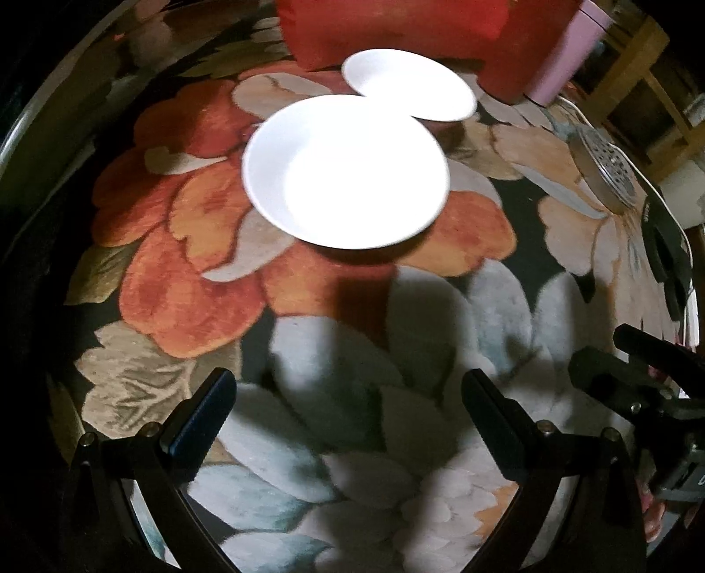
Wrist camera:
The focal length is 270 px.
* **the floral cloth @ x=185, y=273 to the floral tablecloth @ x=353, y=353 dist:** 12.4cm
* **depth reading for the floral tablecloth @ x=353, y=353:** 16.1cm
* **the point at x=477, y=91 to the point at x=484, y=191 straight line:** 17.5cm
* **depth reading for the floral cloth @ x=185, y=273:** 16.1cm
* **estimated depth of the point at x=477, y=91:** 23.9cm
